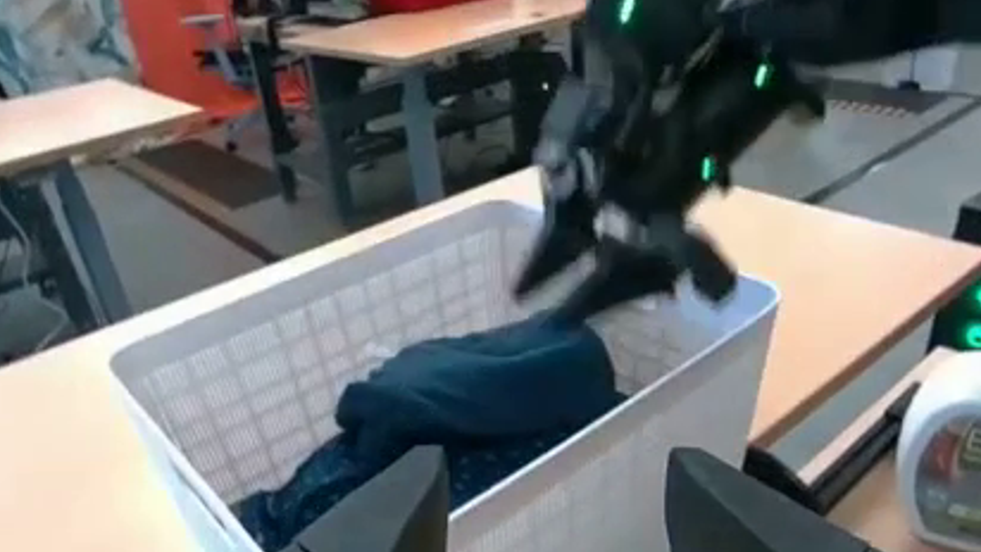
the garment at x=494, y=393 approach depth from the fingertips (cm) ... 37.9
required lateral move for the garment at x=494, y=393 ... left
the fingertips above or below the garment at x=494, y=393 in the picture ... below
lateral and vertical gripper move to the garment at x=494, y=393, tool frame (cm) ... left by 1.3, then down by 14.5
